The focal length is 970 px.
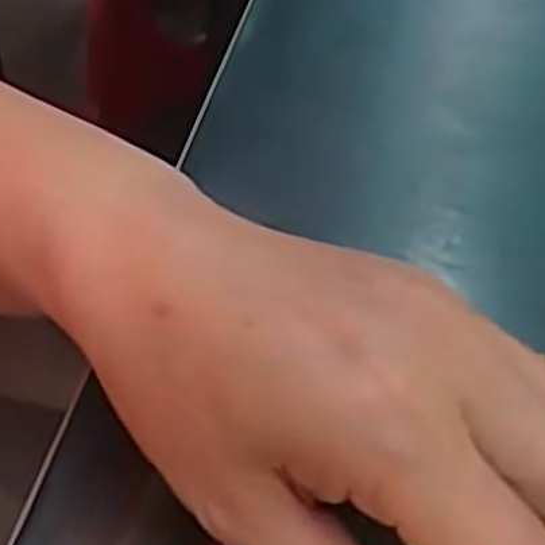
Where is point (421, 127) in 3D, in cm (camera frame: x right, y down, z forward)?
(5.3, -5.2, 35.5)

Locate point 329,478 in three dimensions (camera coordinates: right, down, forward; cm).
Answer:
(1.1, 4.2, 19.8)

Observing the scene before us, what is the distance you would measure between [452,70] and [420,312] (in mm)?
185

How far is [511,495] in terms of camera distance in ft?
0.67

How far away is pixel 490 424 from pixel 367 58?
8.12 inches

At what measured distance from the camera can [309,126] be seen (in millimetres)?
368

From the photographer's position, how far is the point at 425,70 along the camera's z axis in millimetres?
373

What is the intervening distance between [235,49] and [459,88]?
0.09m

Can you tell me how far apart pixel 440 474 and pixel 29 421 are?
0.85 meters

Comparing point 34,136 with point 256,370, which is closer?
point 256,370

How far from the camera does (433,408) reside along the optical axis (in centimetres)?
19.9

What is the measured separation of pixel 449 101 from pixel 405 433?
7.67 inches

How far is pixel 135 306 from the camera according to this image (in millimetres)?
212

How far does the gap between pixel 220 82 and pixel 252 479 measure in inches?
8.24

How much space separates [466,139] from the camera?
0.35m

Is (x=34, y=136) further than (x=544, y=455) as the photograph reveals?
Yes

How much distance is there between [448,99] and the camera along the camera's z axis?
0.36 metres

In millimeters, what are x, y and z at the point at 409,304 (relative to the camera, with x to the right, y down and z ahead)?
(29, 7, 211)

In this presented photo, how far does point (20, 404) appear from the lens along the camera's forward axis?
38.94 inches

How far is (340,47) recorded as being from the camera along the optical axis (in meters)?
0.38
